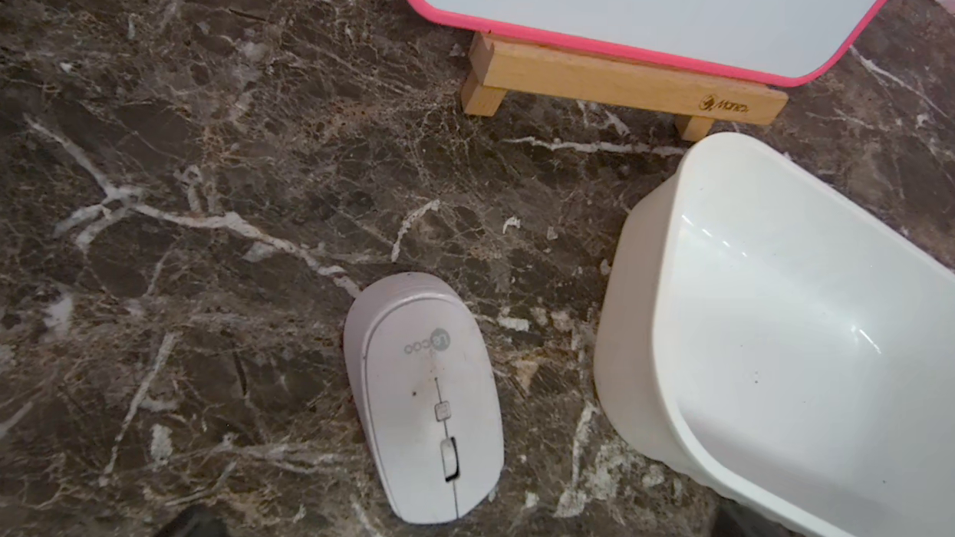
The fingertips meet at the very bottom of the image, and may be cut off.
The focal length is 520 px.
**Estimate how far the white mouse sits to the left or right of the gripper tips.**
left by 0.017 metres

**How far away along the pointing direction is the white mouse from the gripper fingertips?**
0.095 metres

